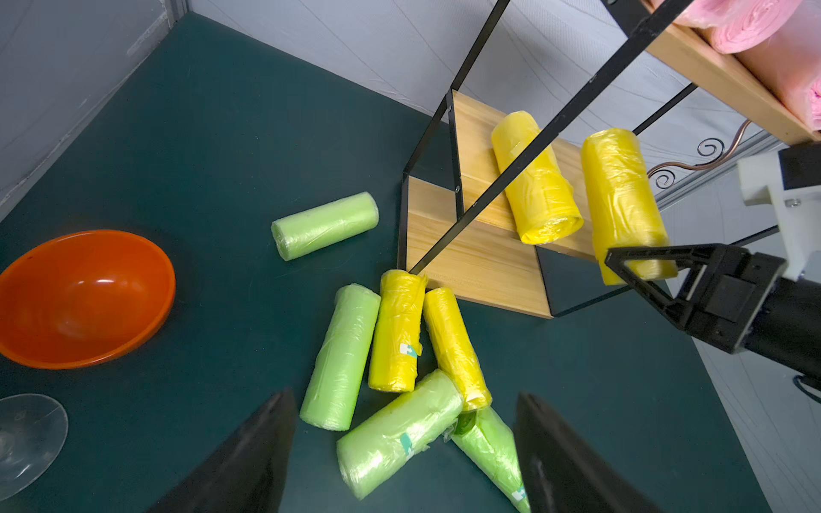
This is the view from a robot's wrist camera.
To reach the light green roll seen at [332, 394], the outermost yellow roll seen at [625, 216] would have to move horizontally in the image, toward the left.
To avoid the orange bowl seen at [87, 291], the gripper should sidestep right.
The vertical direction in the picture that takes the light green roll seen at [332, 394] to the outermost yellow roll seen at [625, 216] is up.
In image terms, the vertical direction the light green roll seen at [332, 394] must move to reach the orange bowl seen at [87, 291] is up.
